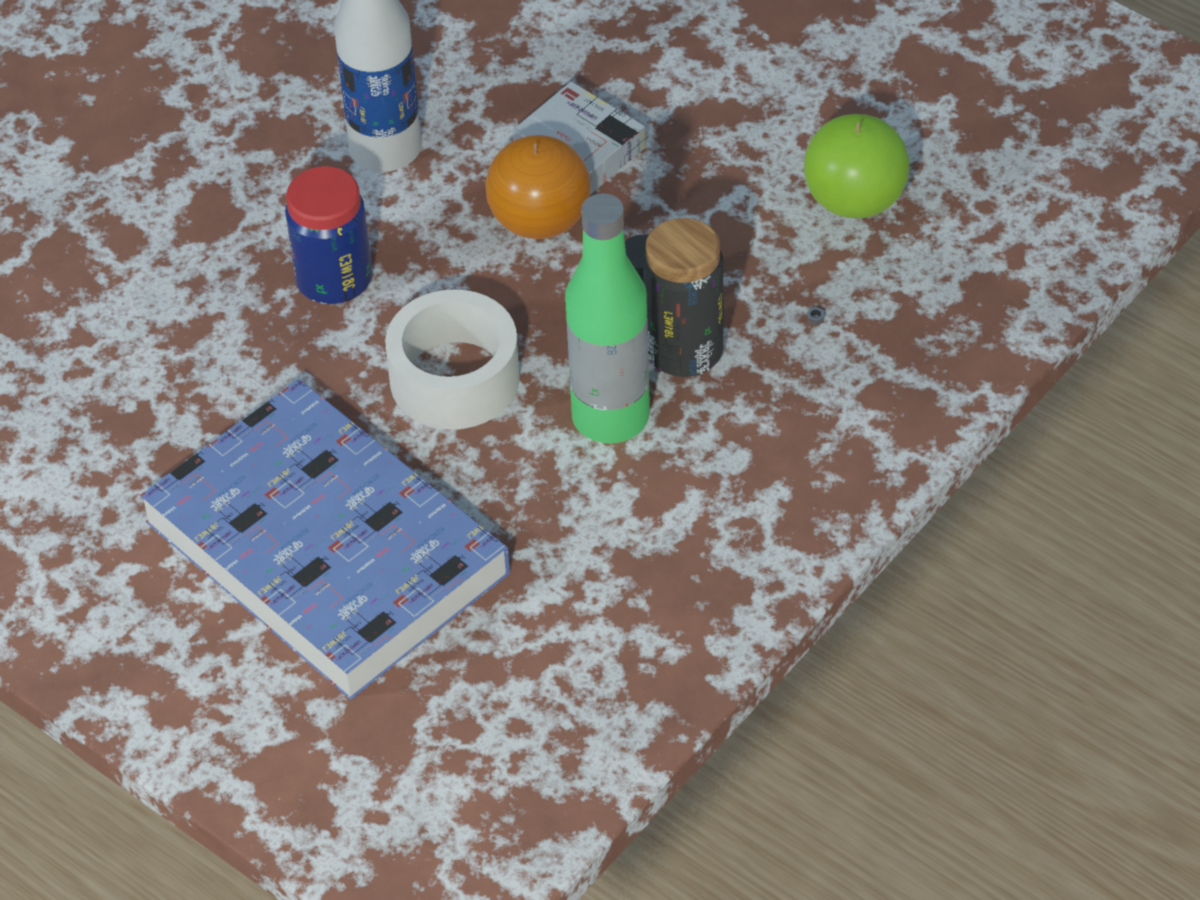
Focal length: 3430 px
Input: How far does the jar at [328, 235] lie from the point of view of this shot?
a) 2.7 meters b) 3.7 meters c) 5.3 meters d) 1.9 meters
Output: a
Input: Length of the straight line joining the jar at [328, 235] and the box at [587, 131]?
a) 0.3 meters b) 0.5 meters c) 2.0 meters d) 1.0 meters
Output: a
Input: i need the depth for the bottle at [607, 330]
a) 1.4 meters b) 2.5 meters
Output: b
Input: What's the z-distance of the box at [587, 131] from the camera?
a) 5.4 meters b) 2.8 meters c) 10.3 meters
Output: b
